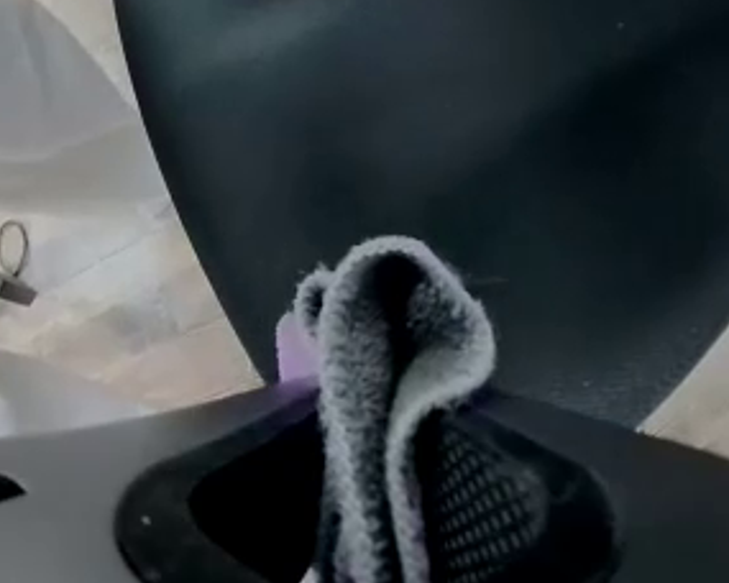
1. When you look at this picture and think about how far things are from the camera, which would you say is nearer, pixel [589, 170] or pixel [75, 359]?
Pixel [589, 170].
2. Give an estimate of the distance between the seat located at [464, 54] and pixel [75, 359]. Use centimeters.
80.7 centimetres.
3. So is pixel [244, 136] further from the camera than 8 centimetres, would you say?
Yes.
